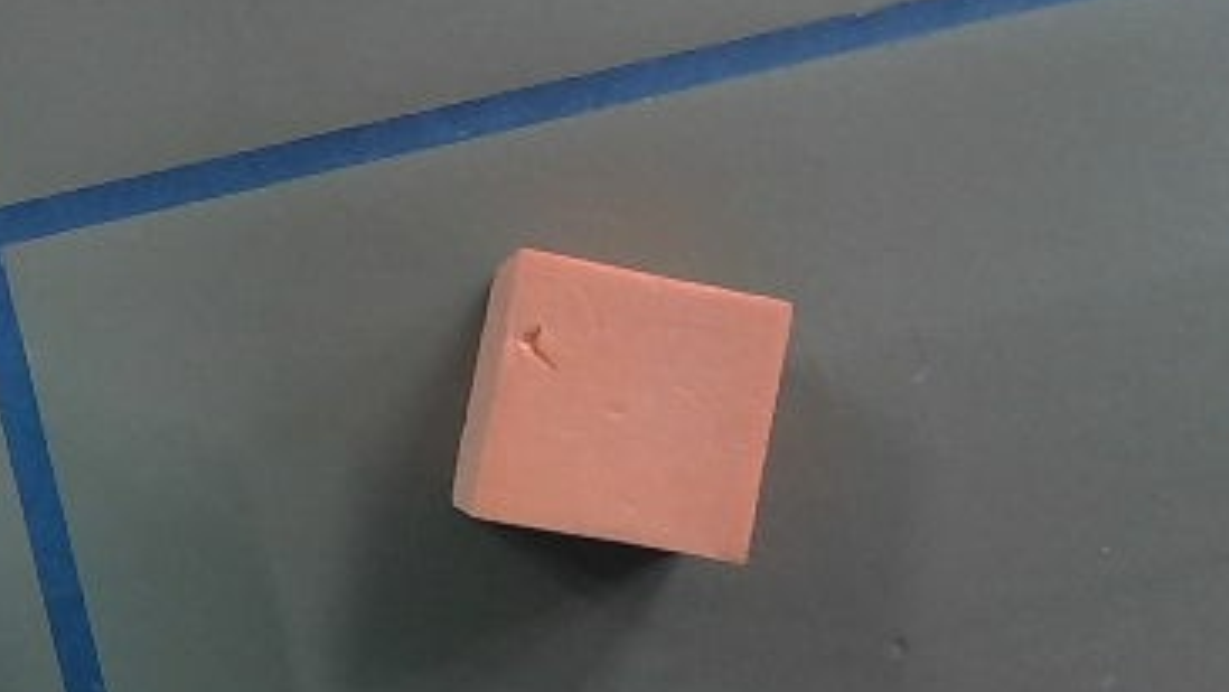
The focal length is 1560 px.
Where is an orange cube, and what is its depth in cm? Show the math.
Pixel: (626, 387)
Endpoints: (598, 536), (646, 272)
Apparent size = √((646 − 598)² + (536 − 272)²) = 268 px
True size ≈ 5.9 cm
Distance = focal length × true size ÷ apparent size = 1560 × 5.9 ÷ 268 = 34.3 cm
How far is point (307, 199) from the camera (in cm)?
39.8
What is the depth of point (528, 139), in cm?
40.2
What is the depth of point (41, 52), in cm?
39.4
